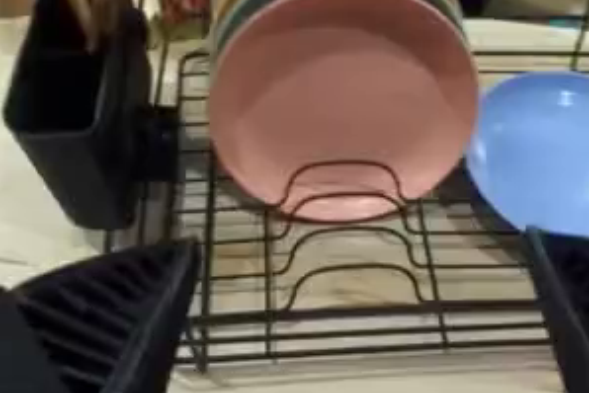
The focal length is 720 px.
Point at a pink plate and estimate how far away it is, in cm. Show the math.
Location: (346, 87)
Opposite edges: (210, 101), (477, 101)
Size in pixels = 477 − 210 = 267 px
True size ≈ 17.2 cm
Distance from the camera = focal length × true size ÷ size in pixels = 720 × 17.2 ÷ 267 = 46.4 cm
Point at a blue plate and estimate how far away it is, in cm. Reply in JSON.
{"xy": [584, 162], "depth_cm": 54.8}
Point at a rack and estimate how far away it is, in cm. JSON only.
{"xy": [404, 281], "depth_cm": 49.4}
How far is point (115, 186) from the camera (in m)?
0.43
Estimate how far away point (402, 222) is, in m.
0.52
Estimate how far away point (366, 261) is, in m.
0.50
